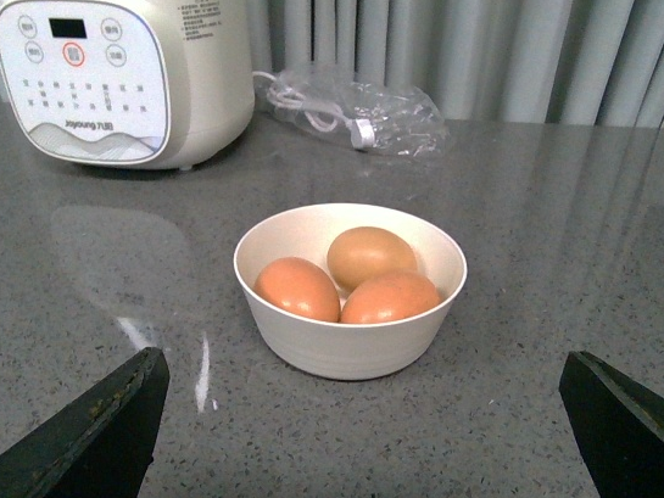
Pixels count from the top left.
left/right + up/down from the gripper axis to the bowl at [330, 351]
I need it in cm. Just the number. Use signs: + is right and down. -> (-0.2, 7.6)
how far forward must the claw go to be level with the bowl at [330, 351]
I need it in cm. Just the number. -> 9.0
